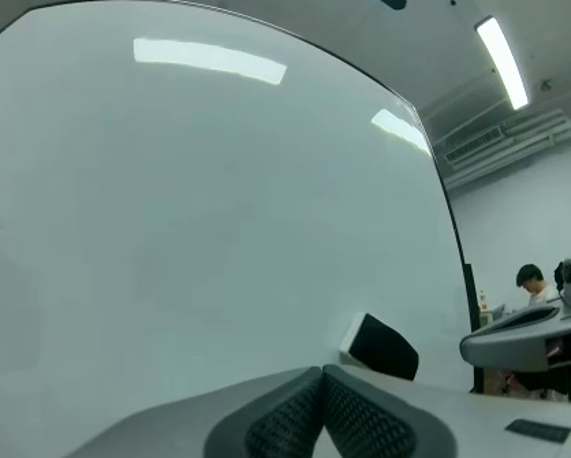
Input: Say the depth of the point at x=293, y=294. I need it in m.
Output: The camera is 0.206 m from the point at x=293, y=294.
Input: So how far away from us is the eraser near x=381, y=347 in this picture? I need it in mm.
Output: 188 mm or so.
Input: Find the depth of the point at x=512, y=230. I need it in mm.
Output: 1901 mm or so.
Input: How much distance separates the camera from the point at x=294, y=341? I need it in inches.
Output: The camera is 7.4 in from the point at x=294, y=341.
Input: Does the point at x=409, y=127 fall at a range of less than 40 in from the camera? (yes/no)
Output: Yes
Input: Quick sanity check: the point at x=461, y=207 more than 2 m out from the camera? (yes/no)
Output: Yes
